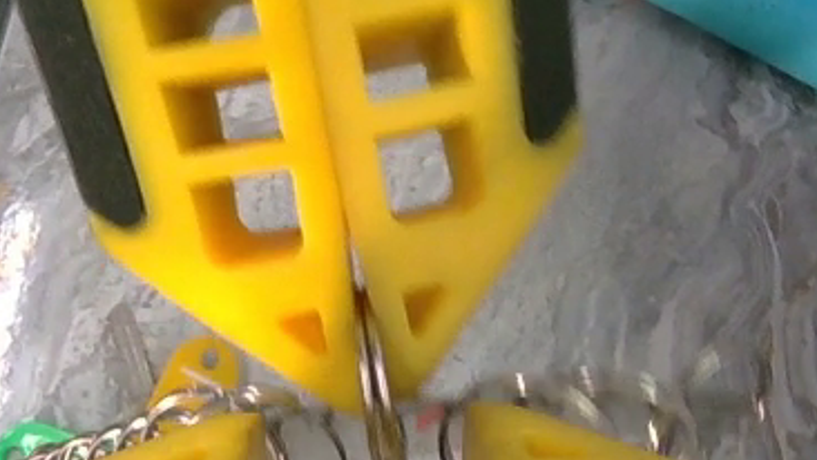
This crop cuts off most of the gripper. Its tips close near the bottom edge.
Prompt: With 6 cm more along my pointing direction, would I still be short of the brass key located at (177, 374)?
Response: yes

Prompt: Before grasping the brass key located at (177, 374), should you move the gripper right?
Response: no

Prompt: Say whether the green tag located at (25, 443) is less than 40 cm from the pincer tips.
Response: yes

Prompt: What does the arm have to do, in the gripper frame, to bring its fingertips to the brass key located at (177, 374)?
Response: left by 5.4 cm, down by 10.4 cm, forward by 13.1 cm

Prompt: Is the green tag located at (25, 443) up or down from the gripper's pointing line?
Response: down

